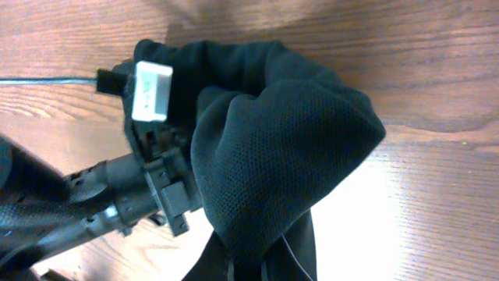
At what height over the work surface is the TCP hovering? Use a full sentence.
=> To bring its tips level with the work surface, the hand must descend 168 millimetres.
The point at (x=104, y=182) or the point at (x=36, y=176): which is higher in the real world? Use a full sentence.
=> Of the point at (x=104, y=182) and the point at (x=36, y=176), the point at (x=36, y=176) is higher.
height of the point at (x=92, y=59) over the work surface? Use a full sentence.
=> Measured up from the work surface, the point at (x=92, y=59) is at 0 millimetres.
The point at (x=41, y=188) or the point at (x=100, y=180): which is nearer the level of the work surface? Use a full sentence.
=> Of the point at (x=41, y=188) and the point at (x=100, y=180), the point at (x=100, y=180) is lower.
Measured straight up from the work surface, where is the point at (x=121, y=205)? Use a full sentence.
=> Relative to the work surface, the height of the point at (x=121, y=205) is 131 millimetres.
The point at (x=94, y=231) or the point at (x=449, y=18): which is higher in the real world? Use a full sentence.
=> The one that's higher is the point at (x=94, y=231).
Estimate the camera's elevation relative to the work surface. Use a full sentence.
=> The camera is 241 millimetres above the work surface.
